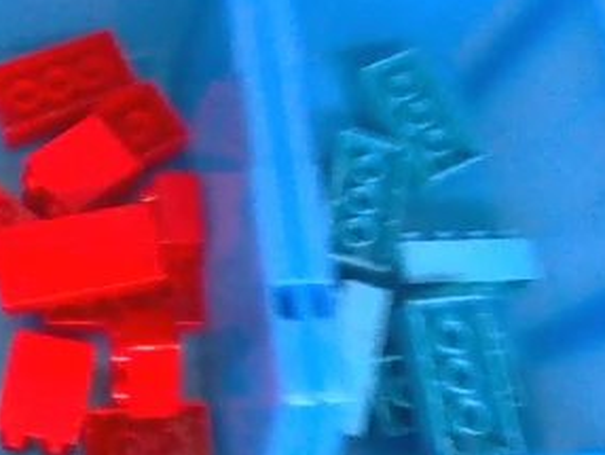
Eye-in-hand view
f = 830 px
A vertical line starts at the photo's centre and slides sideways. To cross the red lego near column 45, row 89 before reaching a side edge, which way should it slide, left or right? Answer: left
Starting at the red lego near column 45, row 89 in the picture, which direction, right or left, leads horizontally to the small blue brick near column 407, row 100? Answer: right
